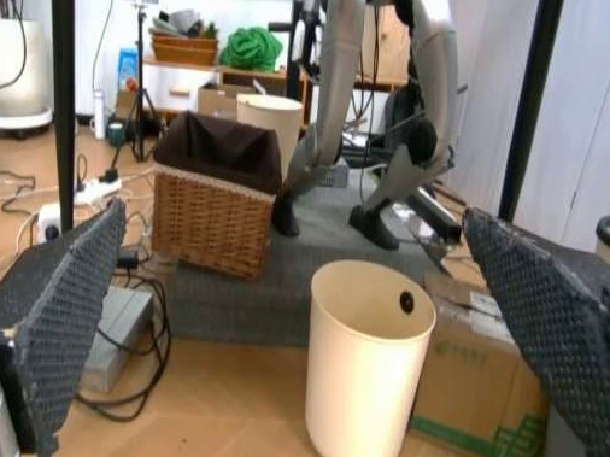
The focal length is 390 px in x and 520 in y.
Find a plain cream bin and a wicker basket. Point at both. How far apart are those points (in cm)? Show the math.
Plain cream bin: at (367, 358), depth ≈ 64.1 cm
Wicker basket: at (213, 208), depth ≈ 98.5 cm
Offset across the image ≈ 34.1 cm
Depth offset = 98.5 - 64.1 = 34.4 cm
Distance = √(offset across the image² + depth offset²) = √(34.1² + 34.4²) = 48.4 cm
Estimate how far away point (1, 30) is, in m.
2.078
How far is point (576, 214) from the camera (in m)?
1.409
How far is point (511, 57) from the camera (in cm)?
175.9
